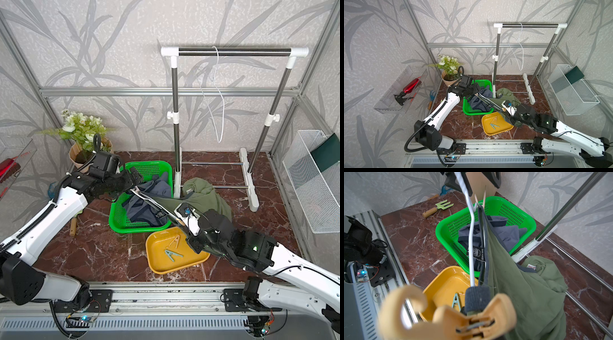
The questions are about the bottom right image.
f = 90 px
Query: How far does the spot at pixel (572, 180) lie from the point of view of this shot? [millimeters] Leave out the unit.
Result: 406
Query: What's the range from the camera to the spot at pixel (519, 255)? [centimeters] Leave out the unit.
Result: 38.4
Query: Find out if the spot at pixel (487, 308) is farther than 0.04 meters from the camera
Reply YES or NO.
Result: YES
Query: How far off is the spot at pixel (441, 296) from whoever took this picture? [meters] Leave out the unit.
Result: 0.324
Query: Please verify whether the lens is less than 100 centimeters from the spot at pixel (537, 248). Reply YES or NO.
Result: YES
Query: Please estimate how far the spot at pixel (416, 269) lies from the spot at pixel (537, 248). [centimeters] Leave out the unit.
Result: 55.1
